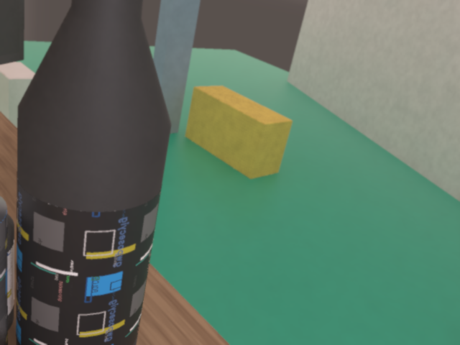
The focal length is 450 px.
distance camera point (15,103)
Report lengths in metres. Format: JSON
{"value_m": 2.27}
So how far away from us is point (242,156) in this picture, in metres? Format: JSON
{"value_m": 2.63}
Judging by depth only, is point (24,55) nearer to the viewer than point (89,320)? Format: JSON
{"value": false}
Along the viewing direction, how far away is point (88,245), in metres? Format: JSON
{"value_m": 0.22}
I want the one farther from the camera, point (199,295) or point (160,62). Format: JSON
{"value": "point (160,62)"}
Point (242,156) to point (88,245), how far, in metres? Format: JSON
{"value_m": 2.42}
